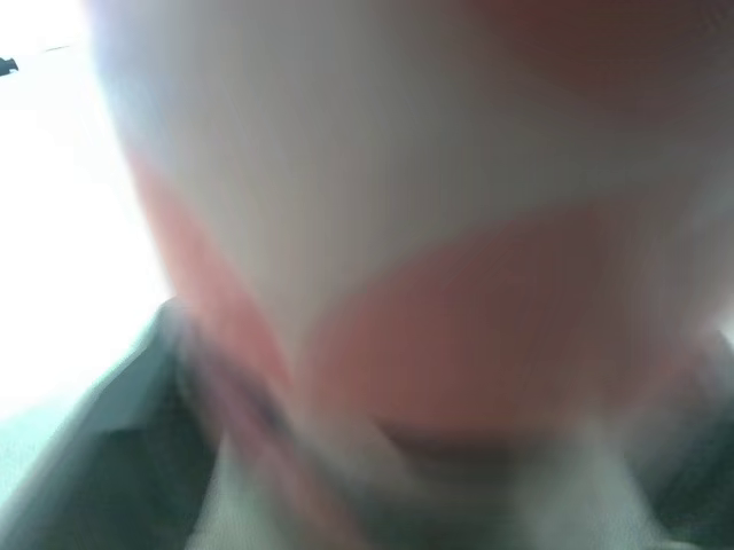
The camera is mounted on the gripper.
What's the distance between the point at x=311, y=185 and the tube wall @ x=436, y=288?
3 centimeters
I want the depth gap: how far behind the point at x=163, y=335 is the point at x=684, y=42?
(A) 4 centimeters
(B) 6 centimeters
(A) 4 centimeters
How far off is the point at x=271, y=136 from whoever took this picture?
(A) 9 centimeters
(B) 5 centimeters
(A) 9 centimeters
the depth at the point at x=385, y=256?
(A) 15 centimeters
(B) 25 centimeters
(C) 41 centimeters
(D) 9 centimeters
(D) 9 centimeters
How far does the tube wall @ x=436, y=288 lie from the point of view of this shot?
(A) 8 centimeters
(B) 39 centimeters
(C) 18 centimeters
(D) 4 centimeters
(A) 8 centimeters
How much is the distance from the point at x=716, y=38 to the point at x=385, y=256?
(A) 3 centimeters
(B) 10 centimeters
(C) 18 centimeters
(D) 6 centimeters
(B) 10 centimeters
